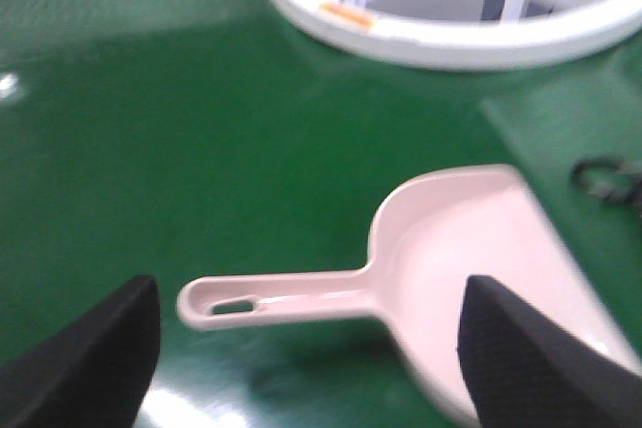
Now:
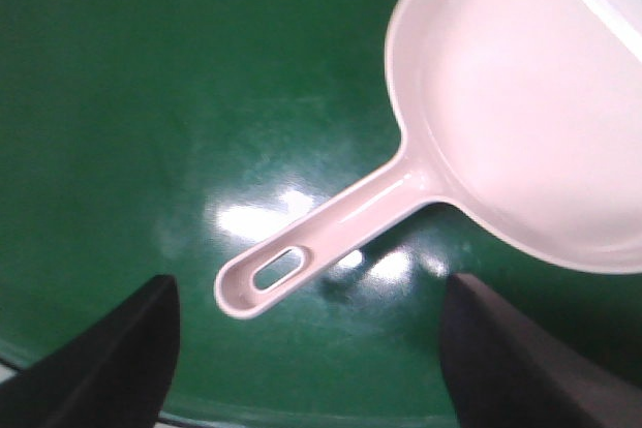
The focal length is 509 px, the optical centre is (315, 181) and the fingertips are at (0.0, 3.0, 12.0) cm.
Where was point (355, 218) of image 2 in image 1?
[307, 299]
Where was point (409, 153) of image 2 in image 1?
[369, 274]
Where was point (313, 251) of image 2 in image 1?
[265, 306]
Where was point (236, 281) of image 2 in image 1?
[199, 299]
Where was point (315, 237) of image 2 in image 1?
[271, 298]
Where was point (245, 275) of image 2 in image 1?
[207, 301]
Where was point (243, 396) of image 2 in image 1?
out of view
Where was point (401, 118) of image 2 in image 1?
[374, 249]
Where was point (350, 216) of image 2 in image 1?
[303, 296]
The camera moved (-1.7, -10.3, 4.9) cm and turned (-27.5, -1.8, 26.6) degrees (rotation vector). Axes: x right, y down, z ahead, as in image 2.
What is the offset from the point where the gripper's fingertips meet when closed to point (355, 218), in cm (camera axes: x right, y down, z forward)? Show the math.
Same point in image 1: (307, 299)
Lens distortion: small
Corrected for the turn = (307, 299) rotated by (27.5, 1.8, -26.6) degrees = (320, 46)
Parallax in y = 46 − 218 = -172 px
Pixels from centre = 46 − 181 = -135 px
Depth = (focal length × move down − pixels from centre × move ahead) / parallax = (509 × (-10.3) − (-135) × 4.9) / (-172) = (-5242.7 − (-661.5)) / (-172) = -4581.2 / (-172) = 26.6 cm
Right of the camera = (x − centre x) × depth / focal length = (355 − 315) × 26.6 / 509 = 2.1 cm
Down from the camera = (y − centre y) × depth / focal length = (218 − 181) × 26.6 / 509 = 1.9 cm
Offset = (right, down, depth) − fingertips = (2.1, 1.9, 26.6) − (0.0, 3.0, 12.0) = (2.1, -1.1, 14.6) cm
Between the fingers? no
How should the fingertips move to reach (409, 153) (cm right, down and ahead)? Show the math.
Same point in image 1: (369, 274)
Lens distortion: small
Corrected for the turn = (369, 274) rotated by (27.5, 1.8, -26.6) degrees = (367, -8)
Parallax in y = -8 − 153 = -161 px
Pixels from centre = -8 − 181 = -189 px
Depth = (focal length × move down − pixels from centre × move ahead) / parallax = (509 × (-10.3) − (-189) × 4.9) / (-161) = (-5242.7 − (-926.1)) / (-161) = -4316.6 / (-161) = 26.8 cm
Right of the camera = (x − centre x) × depth / focal length = (409 − 315) × 26.8 / 509 = 4.9 cm
Down from the camera = (y − centre y) × depth / focal length = (153 − 181) × 26.8 / 509 = -1.5 cm
Offset = (right, down, depth) − fingertips = (4.9, -1.5, 26.8) − (0.0, 3.0, 12.0) = (4.9, -4.5, 14.8) cm
Between the fingers? no
